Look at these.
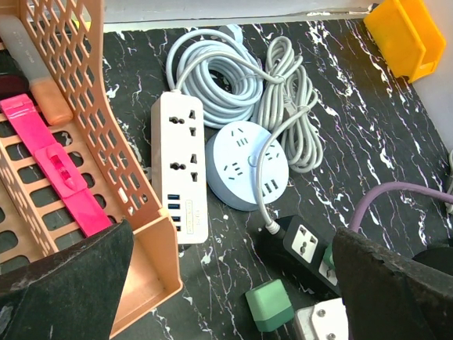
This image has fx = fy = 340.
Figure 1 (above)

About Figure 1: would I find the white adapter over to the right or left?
Right

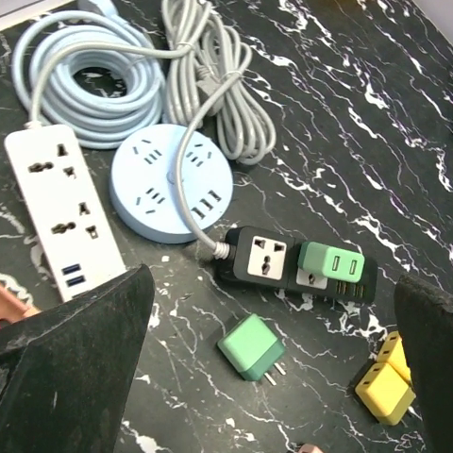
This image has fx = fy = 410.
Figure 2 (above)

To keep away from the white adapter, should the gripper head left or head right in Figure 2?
Right

